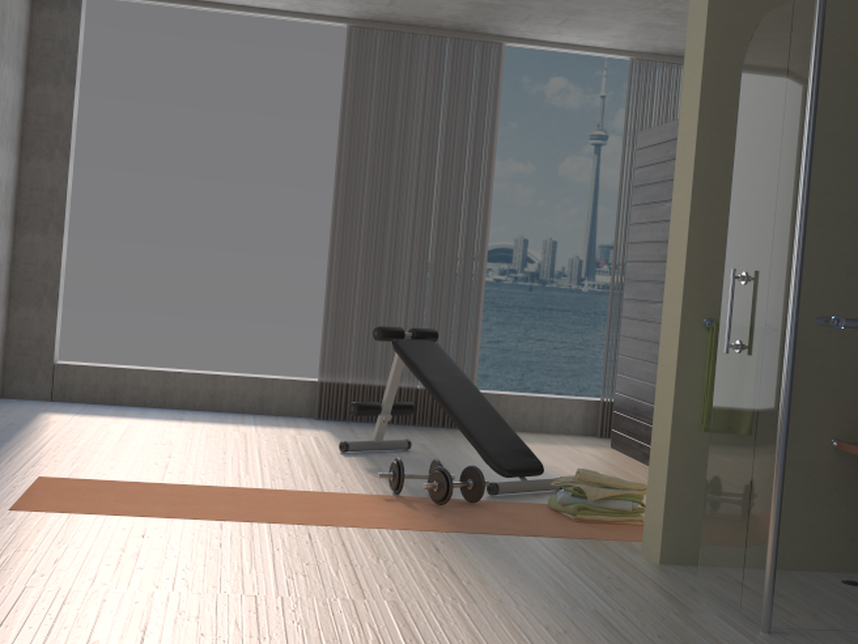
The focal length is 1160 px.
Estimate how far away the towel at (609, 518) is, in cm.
541.1
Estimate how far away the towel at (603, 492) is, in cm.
544.8
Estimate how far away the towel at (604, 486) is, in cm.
542.6
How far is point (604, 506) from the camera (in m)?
5.396
